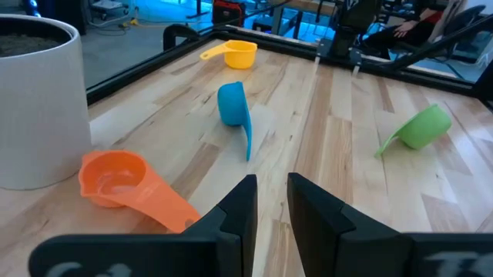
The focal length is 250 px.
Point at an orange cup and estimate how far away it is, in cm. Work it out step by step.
Pixel: (120, 181)
Opposite edges: (82, 166), (192, 206)
Size in pixels = √((192 − 82)² + (206 − 166)²) = 117 px
True size ≈ 11.5 cm
Distance = focal length × true size / size in pixels = 250 × 11.5 / 117 = 24.6 cm
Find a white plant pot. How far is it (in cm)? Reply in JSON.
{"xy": [45, 133], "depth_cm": 23.0}
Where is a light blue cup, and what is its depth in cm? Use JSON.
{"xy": [232, 99], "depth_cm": 35.5}
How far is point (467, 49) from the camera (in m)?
3.443
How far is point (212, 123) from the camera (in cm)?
39.0
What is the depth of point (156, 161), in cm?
30.9
